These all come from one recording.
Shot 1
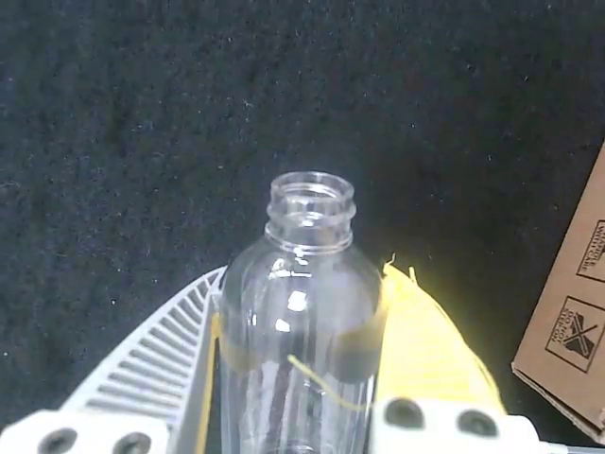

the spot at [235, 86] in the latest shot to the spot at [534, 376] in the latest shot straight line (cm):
16.0
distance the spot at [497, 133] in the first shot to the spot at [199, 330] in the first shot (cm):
14.1
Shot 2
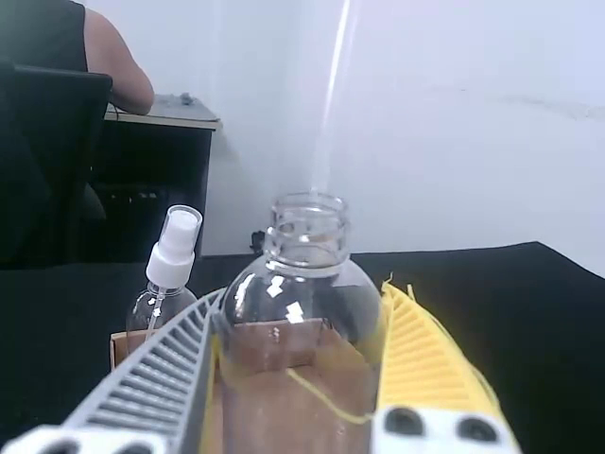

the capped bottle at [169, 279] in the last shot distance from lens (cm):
22.8
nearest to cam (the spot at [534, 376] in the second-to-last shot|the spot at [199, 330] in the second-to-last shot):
spot at [199, 330] in the second-to-last shot
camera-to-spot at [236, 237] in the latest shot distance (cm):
182.2
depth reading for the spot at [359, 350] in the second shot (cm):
10.5
